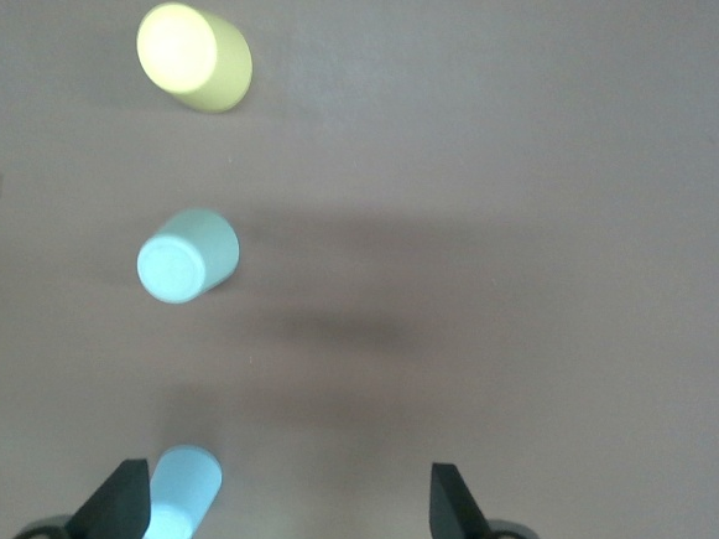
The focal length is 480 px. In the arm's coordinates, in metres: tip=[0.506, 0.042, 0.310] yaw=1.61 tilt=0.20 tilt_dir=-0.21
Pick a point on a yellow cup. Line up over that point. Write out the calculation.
Yellow cup: at (194, 56)
Where the gripper would land: (327, 261)
Gap right in the image ≈ -0.089 m
Gap up in the image ≈ 0.167 m
Image right, in the arm's axes = (cos(yaw), sin(yaw)) = (cos(1.61), sin(1.61)) = (-0.039, 0.999)
Image up, in the arm's axes = (-sin(yaw), cos(yaw)) = (-0.999, -0.039)
Move = gap right · image right + gap up · image up = -0.089 · (-0.039, 0.999) + 0.167 · (-0.999, -0.039) = (-0.163, -0.095) m
Target = tip + move = (0.506, 0.042) + (-0.163, -0.095) = (0.343, -0.053) m
Distance to move = √((-0.163)² + (-0.095)²) = 0.189 m
Lined up to begin with (within 0.02 m)? 0.189 ≥ 0.02, so no
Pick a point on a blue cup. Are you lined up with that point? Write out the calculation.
Blue cup: at (181, 496)
Where the gripper would land: (327, 261)
Gap right in the image ≈ -0.142 m
Gap up in the image ≈ -0.218 m
Image right, in the arm's axes = (cos(yaw), sin(yaw)) = (cos(1.61), sin(1.61)) = (-0.039, 0.999)
Image up, in the arm's axes = (-sin(yaw), cos(yaw)) = (-0.999, -0.039)
Move = gap right · image right + gap up · image up = -0.142 · (-0.039, 0.999) + (-0.218) · (-0.999, -0.039) = (0.223, -0.133) m
Target = tip + move = (0.506, 0.042) + (0.223, -0.133) = (0.729, -0.091) m
Distance to move = √(0.223² + (-0.133)²) = 0.260 m
Lined up (within 0.02 m)? 0.260 ≥ 0.02, so no
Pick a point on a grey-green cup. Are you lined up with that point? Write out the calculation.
Grey-green cup: at (183, 257)
Where the gripper would land: (327, 261)
Gap right in the image ≈ -0.110 m
Gap up in the image ≈ 0.024 m
Image right, in the arm's axes = (cos(yaw), sin(yaw)) = (cos(1.61), sin(1.61)) = (-0.039, 0.999)
Image up, in the arm's axes = (-sin(yaw), cos(yaw)) = (-0.999, -0.039)
Move = gap right · image right + gap up · image up = -0.110 · (-0.039, 0.999) + 0.024 · (-0.999, -0.039) = (-0.020, -0.111) m
Target = tip + move = (0.506, 0.042) + (-0.020, -0.111) = (0.486, -0.069) m
Distance to move = √((-0.020)² + (-0.111)²) = 0.113 m
Lined up (within 0.02 m)? 0.113 ≥ 0.02, so no
